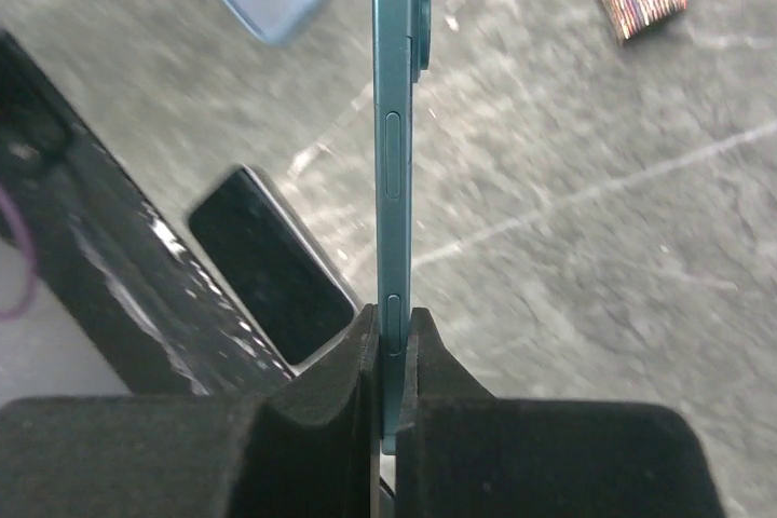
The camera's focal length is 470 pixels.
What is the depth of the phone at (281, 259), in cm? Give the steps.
Real size ≈ 7.2 cm
Opposite edges: (236, 292), (313, 237)
Size in the image = sqrt((313 - 236)^2 + (292 - 237)^2) = 95 px
Distance from the camera = focal length * real size / size in the image = 470 * 7.2 / 95 = 35.6 cm
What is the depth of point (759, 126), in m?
0.277
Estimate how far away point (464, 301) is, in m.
0.320
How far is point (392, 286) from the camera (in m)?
0.112
